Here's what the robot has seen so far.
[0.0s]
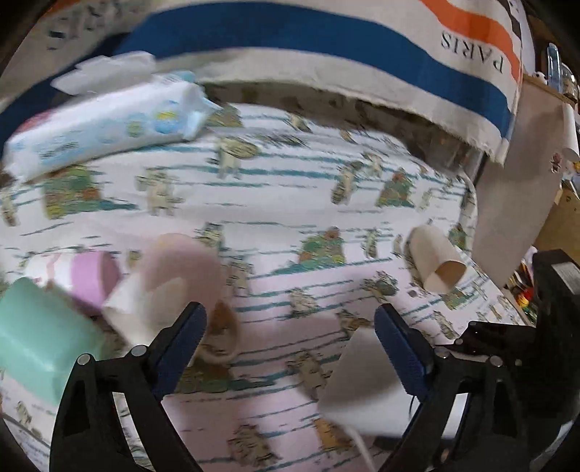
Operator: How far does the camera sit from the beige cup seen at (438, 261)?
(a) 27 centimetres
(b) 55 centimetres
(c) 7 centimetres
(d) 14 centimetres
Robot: (a) 27 centimetres
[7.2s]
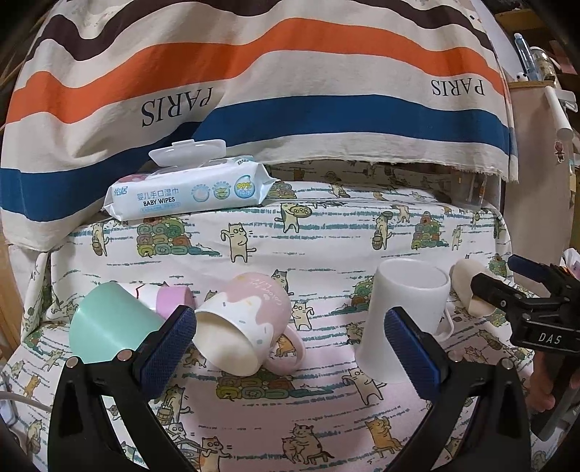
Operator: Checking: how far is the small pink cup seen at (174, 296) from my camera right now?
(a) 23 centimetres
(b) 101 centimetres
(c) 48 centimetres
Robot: (a) 23 centimetres
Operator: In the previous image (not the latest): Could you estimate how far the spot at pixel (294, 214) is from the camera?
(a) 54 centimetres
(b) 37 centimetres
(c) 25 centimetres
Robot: (c) 25 centimetres
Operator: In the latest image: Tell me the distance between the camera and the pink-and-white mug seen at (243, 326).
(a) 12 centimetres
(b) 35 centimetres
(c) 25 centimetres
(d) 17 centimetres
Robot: (d) 17 centimetres
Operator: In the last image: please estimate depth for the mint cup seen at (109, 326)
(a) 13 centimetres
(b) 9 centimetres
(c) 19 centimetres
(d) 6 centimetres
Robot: (a) 13 centimetres
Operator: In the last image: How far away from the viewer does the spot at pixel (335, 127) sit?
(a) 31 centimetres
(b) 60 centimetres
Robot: (a) 31 centimetres
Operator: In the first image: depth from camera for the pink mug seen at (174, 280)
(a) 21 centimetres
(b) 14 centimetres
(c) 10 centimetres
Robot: (b) 14 centimetres
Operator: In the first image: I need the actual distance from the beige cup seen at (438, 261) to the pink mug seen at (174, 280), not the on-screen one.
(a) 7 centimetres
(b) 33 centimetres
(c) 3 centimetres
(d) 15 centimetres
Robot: (b) 33 centimetres
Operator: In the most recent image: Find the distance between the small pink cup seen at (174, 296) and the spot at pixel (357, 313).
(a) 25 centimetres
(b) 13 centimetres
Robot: (a) 25 centimetres
